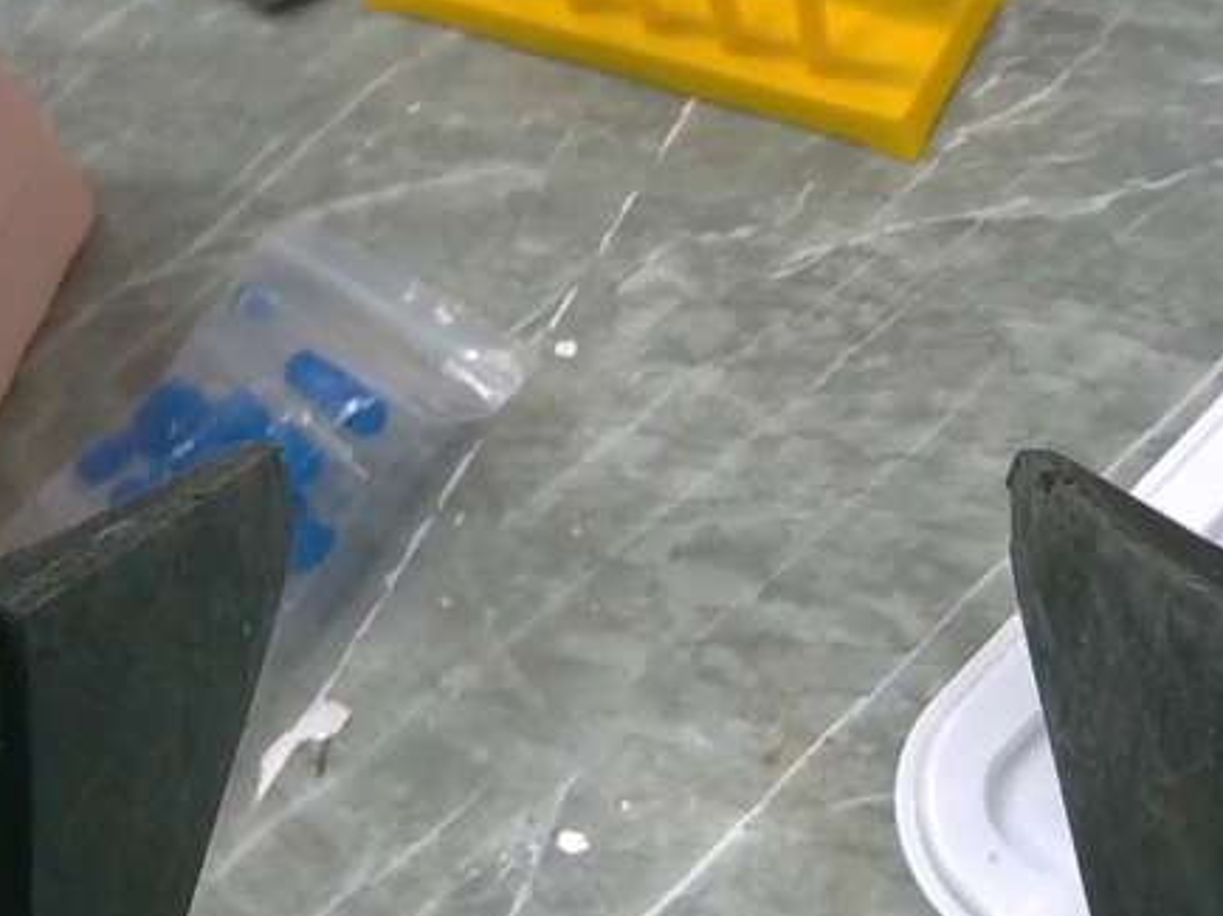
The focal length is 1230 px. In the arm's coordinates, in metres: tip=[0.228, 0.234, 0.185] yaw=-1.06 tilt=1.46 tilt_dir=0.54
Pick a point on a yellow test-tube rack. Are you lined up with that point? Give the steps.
Yellow test-tube rack: at (812, 23)
Where the gripper would land if it went straight down: (853, 797)
Offset right in the picture ≈ 0.007 m (measured parallel to the ground, though from here the point appears left of the landing spot)
Offset up in the picture ≈ 0.217 m
Picture right, in the arm's axes = (cos(yaw), sin(yaw)) = (cos(-1.06), sin(-1.06)) = (0.489, -0.872)
Picture up, in the arm's axes = (-sin(yaw), cos(yaw)) = (0.872, 0.489)
Move = offset right * picture right + offset up * picture up = 0.007 * (0.489, -0.872) + 0.217 * (0.872, 0.489) = (0.193, 0.100) m
Goal = tip + move = (0.228, 0.234) + (0.193, 0.100) = (0.421, 0.334) m
Length of the move = sqrt(0.193^2 + 0.100^2) = 0.217 m
Lined up (within 0.02 m)? 0.217 >= 0.02, so no
